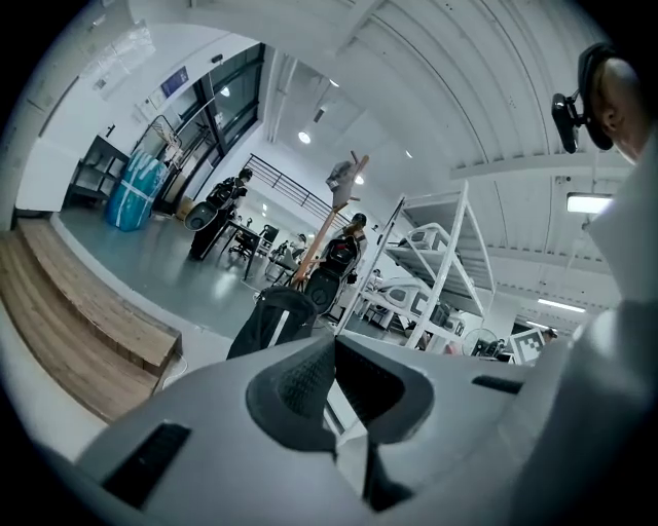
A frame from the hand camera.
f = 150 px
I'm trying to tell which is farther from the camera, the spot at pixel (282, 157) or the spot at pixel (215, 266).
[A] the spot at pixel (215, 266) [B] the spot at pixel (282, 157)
[B]

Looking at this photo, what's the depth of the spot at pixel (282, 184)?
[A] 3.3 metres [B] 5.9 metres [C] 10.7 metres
[B]

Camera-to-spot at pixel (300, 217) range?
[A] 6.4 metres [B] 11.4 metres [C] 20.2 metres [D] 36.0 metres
[A]

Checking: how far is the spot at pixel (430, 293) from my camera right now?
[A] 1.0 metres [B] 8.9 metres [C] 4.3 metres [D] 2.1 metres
[A]

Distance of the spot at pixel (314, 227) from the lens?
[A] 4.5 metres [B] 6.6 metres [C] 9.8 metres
[B]

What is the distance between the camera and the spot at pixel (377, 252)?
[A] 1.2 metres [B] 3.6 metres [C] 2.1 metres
[A]

